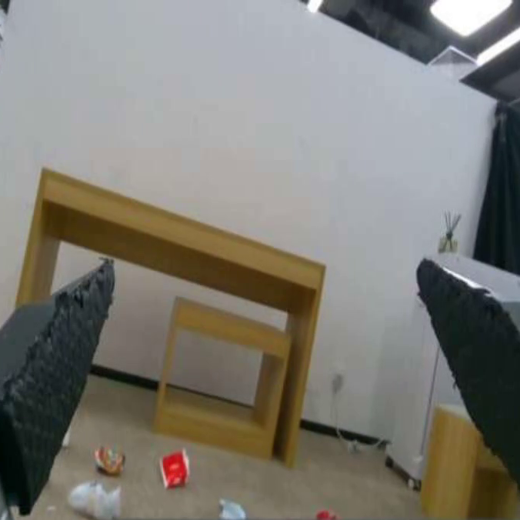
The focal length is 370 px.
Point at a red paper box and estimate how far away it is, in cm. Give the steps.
Location: (175, 469)
Edge pixels: (172, 452), (178, 487)
Span in pixels = sqrt((178 - 172)^2 + (487 - 452)^2) = 36 px
True span: about 12.0 cm
Depth = focal length * true span / span in pixels = 370 * 12.0 / 36 = 123.3 cm
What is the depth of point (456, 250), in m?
2.05
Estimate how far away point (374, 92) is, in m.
2.38
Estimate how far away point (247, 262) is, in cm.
168.5
